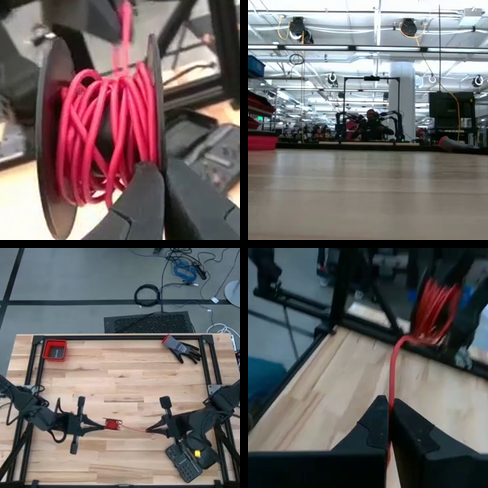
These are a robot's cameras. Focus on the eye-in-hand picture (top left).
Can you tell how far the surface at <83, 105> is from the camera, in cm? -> 12.5 centimeters
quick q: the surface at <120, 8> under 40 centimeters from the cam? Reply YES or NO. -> YES
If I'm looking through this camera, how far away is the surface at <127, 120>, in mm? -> 120 millimeters
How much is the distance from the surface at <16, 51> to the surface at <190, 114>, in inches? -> 12.3 inches
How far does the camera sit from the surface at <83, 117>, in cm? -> 12.4 centimeters
